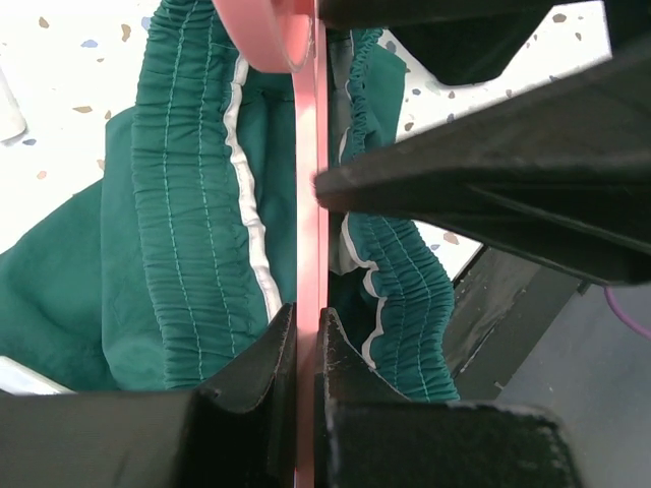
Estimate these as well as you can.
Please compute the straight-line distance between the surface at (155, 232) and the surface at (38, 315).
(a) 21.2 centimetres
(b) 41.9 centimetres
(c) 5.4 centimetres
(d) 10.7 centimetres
a
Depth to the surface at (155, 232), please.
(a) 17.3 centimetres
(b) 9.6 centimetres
a
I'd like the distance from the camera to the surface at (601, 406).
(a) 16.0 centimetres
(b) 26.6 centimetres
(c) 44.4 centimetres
c
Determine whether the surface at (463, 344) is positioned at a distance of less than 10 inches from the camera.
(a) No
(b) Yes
a
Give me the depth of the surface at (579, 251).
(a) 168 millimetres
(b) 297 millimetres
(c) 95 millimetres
c
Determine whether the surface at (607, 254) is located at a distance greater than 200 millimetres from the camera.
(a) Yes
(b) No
b
